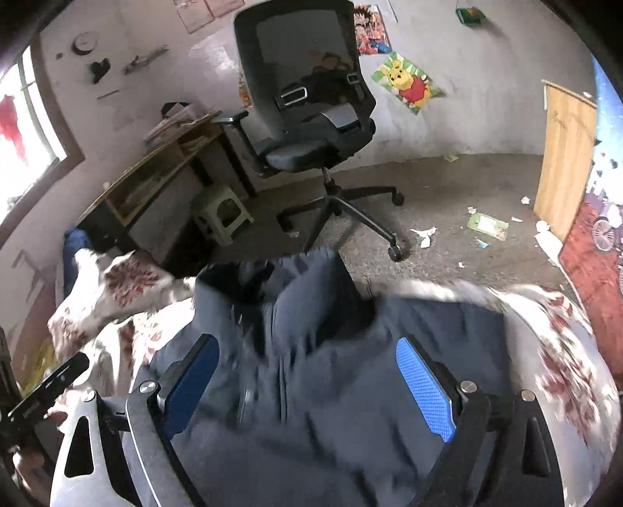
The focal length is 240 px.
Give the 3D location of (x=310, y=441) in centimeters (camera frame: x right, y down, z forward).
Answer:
(0.2, 14.5, 16.6)

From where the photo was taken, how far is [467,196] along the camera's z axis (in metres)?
1.054

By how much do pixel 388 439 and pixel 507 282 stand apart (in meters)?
0.906

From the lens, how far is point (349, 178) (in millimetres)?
1464

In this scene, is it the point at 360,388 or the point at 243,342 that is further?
the point at 243,342

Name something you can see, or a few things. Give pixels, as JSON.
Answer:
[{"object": "wooden board", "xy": [565, 164]}]

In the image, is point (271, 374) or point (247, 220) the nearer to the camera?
point (271, 374)

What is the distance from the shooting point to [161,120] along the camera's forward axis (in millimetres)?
1107

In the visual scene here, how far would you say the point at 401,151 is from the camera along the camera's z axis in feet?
4.537

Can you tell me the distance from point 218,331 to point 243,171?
1525mm

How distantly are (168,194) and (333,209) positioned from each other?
3.349 feet

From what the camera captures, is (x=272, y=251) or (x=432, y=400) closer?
(x=432, y=400)

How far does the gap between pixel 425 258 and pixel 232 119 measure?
878 mm

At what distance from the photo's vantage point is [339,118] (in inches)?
24.40

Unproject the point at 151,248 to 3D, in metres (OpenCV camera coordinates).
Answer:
(-0.867, -0.122, 1.123)

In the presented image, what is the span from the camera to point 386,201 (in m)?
1.208

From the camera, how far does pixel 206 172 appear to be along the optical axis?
152.8 centimetres

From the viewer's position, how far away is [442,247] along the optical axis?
912 millimetres
